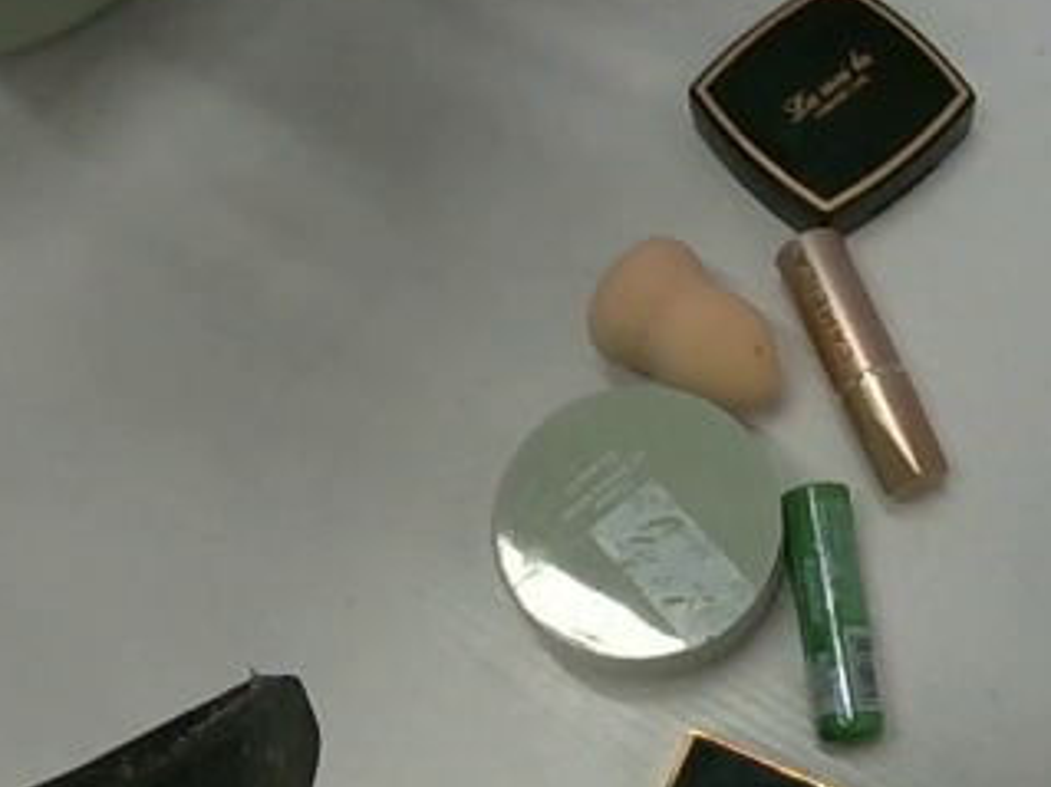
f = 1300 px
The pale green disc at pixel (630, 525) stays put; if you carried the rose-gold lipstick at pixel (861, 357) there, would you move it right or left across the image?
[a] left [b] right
[a]
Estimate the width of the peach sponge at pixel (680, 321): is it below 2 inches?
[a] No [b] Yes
[b]
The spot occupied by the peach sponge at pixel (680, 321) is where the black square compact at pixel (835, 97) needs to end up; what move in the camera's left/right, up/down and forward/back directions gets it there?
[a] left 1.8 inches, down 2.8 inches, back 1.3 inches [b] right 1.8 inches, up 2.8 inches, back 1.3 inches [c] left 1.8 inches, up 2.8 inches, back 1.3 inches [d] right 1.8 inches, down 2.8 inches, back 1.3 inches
[a]
